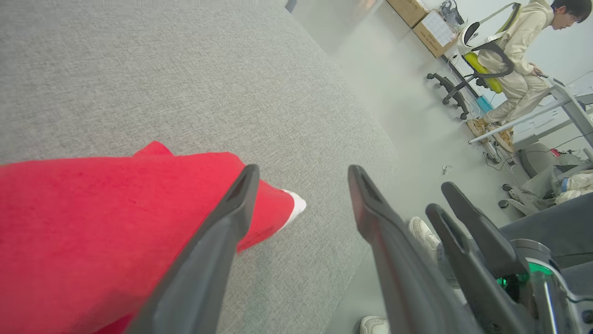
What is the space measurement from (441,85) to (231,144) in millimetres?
2737

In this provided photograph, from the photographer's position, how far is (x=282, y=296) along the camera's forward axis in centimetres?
18.0

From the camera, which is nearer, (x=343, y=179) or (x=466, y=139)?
(x=343, y=179)

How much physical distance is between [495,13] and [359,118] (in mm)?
2361

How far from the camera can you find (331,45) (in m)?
1.623

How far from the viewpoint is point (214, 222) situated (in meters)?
0.073

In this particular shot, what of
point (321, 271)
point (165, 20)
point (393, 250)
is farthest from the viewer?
point (165, 20)

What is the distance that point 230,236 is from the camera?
0.074 metres

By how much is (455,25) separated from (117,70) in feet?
12.592

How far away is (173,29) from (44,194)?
0.209 meters

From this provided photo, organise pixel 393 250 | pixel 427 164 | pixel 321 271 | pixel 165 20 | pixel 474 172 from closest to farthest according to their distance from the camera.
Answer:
pixel 393 250
pixel 321 271
pixel 165 20
pixel 427 164
pixel 474 172

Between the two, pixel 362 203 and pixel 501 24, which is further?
pixel 501 24

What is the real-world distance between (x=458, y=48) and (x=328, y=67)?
2.145 metres

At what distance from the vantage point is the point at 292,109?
28.2cm

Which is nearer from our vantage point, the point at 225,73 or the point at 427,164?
the point at 225,73

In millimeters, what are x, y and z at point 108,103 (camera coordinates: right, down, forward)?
(-137, -41, 160)

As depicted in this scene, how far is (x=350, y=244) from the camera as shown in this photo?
0.249 metres

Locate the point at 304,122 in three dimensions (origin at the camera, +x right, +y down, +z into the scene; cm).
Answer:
(1.1, -4.7, 28.3)

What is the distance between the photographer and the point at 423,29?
291.5cm

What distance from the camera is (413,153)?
4.560ft

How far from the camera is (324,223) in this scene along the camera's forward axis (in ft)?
0.774

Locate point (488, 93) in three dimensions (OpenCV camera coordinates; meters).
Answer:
(2.437, -0.842, 2.777)

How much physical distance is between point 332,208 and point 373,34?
94.67 inches
